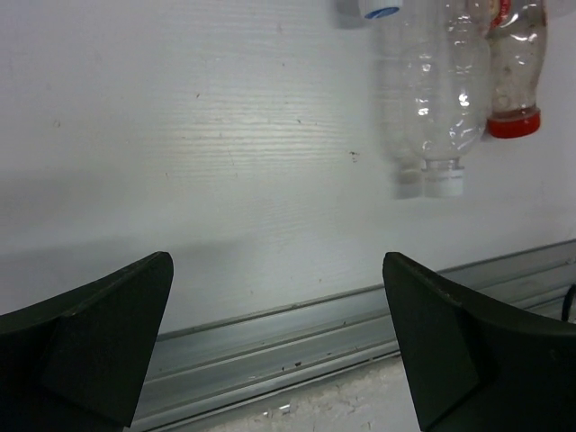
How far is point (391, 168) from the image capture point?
0.968ft

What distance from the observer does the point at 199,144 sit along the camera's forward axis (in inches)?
9.18

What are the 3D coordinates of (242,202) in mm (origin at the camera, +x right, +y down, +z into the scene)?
(-34, -13, 250)

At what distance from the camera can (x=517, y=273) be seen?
37.7cm

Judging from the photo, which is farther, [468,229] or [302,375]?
[468,229]

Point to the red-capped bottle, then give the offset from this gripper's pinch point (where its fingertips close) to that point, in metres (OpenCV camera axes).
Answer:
(514,63), offset (0.189, -0.145, 0.135)

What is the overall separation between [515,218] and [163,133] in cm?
34.9

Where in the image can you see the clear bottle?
[447, 99]

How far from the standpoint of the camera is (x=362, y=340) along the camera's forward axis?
0.307 metres

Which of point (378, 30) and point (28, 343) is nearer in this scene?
point (28, 343)

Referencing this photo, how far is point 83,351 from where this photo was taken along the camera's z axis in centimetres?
8.7

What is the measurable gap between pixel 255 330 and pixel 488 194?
0.259 meters

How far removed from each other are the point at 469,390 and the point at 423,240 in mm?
255

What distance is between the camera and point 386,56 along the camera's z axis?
27.8cm

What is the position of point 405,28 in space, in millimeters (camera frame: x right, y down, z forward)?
(93, -155, 281)

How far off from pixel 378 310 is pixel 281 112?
7.38 inches

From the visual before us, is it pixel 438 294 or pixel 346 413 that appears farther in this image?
pixel 346 413

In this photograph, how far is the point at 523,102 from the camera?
0.977 feet

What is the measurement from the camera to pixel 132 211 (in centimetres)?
22.3
